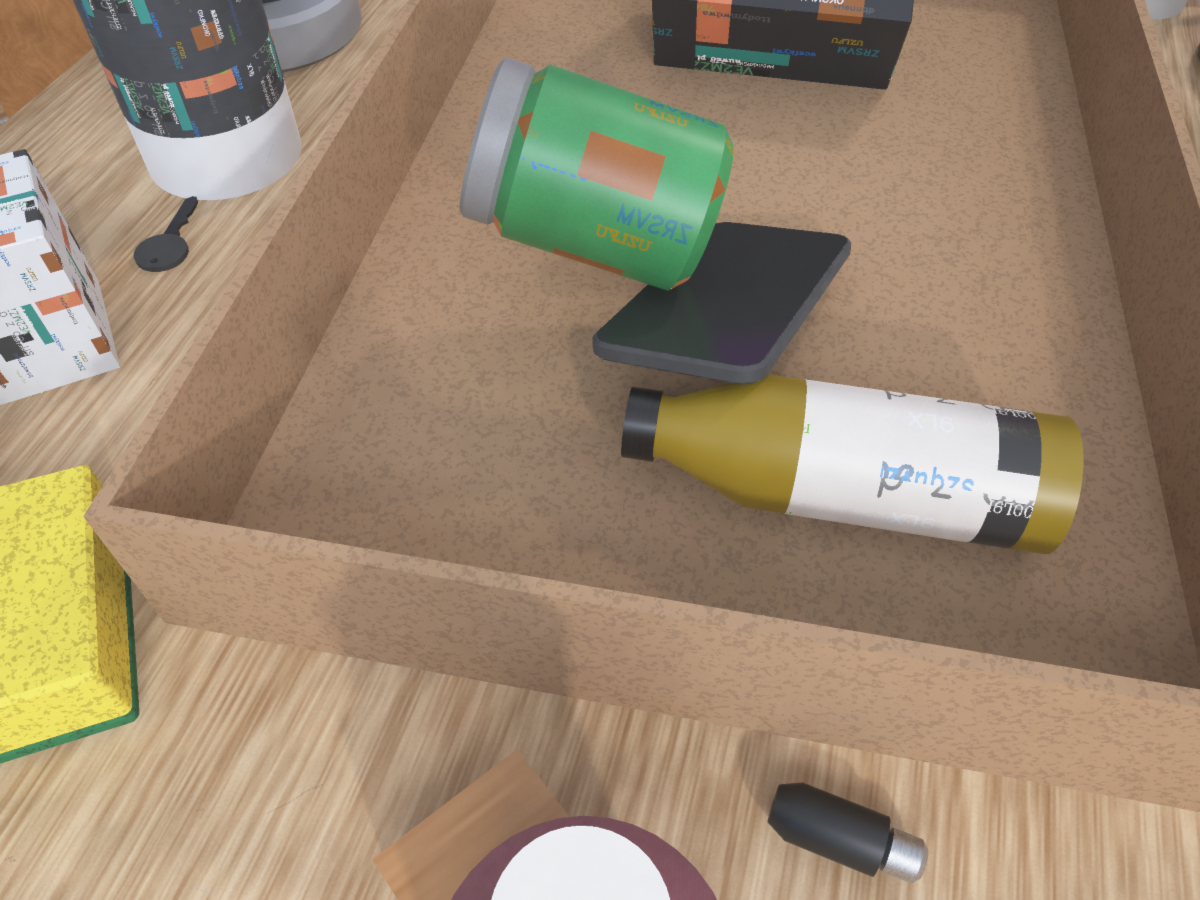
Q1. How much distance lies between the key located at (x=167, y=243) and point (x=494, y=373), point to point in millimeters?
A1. 203 millimetres

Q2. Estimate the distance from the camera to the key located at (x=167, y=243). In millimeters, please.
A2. 505 millimetres

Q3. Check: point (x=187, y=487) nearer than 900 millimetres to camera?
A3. yep

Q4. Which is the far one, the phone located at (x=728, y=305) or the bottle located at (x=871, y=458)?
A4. the phone

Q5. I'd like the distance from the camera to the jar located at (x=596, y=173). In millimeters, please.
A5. 378 millimetres

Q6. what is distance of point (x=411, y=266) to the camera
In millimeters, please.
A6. 494 millimetres

